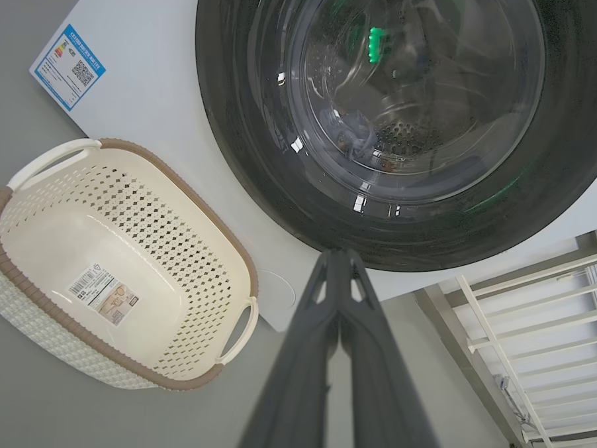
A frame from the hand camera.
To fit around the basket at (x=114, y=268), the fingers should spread 11.0 inches.
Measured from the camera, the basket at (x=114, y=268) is 17.3 inches away.
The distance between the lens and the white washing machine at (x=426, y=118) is 15.9 inches.
